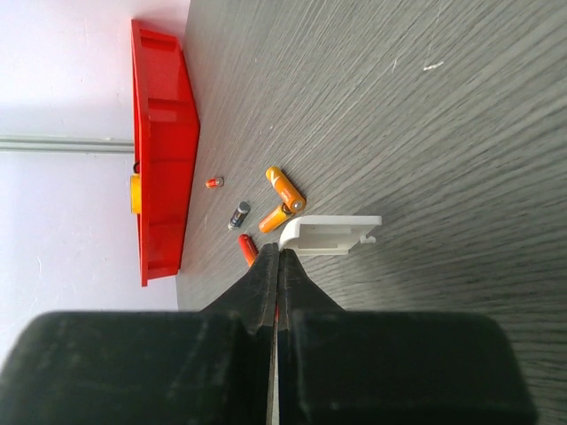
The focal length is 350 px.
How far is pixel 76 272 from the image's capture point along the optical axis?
2.624 feet

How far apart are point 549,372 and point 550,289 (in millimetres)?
21

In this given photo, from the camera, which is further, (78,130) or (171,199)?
(78,130)

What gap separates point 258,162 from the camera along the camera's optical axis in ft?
0.89

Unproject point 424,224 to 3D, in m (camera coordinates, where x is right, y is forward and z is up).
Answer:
(0.049, 0.121, -0.004)

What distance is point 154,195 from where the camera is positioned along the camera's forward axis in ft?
1.73

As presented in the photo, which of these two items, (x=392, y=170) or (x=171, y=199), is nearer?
(x=392, y=170)

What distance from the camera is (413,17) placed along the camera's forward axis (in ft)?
0.40

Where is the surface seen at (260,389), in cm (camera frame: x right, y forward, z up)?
(-0.5, 6.3, -3.2)

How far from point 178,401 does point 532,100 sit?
102mm

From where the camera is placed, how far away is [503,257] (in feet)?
0.31

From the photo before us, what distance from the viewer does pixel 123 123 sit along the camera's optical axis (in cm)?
83.6

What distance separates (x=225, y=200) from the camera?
1.204ft

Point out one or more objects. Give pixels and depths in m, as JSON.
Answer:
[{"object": "small white square cover", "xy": [330, 235], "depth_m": 0.135}]

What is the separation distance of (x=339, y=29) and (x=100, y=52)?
0.61 meters

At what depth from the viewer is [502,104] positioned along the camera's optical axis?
9.4cm

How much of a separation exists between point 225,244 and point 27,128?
0.71 meters

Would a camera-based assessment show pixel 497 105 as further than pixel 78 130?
No
